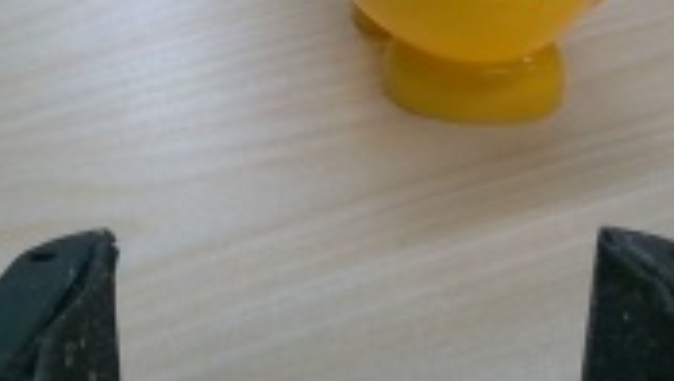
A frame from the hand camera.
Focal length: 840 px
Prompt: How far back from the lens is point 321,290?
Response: roughly 0.195 meters

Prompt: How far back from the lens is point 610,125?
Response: roughly 0.240 meters

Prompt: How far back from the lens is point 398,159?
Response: roughly 0.229 meters

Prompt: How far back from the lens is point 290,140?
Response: roughly 0.234 meters

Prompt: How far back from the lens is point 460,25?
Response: roughly 0.199 meters

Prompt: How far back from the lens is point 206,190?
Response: roughly 0.219 meters

